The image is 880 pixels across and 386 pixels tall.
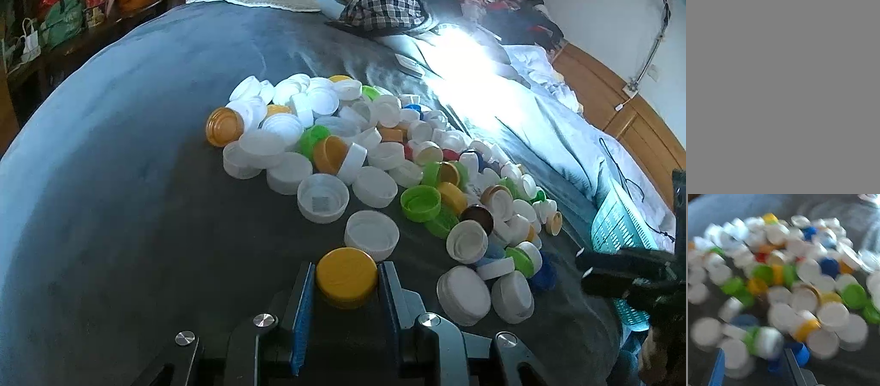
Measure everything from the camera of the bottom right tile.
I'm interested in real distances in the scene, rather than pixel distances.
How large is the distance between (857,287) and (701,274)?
22.2 cm

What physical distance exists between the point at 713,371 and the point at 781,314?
0.123 meters

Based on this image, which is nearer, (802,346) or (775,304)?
(802,346)

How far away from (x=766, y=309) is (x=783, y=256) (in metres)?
0.090

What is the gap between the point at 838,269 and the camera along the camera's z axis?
0.805 feet

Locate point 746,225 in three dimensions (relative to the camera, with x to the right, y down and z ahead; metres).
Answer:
(-0.067, -0.123, 0.336)

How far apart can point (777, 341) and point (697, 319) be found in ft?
0.384

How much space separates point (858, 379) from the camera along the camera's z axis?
15.7 cm

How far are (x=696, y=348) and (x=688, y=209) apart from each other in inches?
20.14

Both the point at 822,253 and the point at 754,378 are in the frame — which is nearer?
the point at 754,378

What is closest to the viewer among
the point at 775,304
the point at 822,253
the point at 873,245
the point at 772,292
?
the point at 775,304

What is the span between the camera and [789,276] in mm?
240

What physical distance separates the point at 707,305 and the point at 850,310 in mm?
183

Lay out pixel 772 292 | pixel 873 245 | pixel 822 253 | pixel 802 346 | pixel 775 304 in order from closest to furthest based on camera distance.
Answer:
pixel 802 346 < pixel 775 304 < pixel 772 292 < pixel 822 253 < pixel 873 245

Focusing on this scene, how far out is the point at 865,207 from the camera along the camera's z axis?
0.406m

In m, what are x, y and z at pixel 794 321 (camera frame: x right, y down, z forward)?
(0.010, 0.031, 0.187)

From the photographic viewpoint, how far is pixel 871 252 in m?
0.289

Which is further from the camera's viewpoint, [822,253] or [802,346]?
[822,253]

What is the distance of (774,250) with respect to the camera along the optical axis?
0.296 meters

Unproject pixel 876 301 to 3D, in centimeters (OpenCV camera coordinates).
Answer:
(10.9, 1.1, 19.9)

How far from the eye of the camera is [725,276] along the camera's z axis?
25.8cm

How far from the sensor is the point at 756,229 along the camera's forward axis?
0.321 m

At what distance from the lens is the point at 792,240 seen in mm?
294
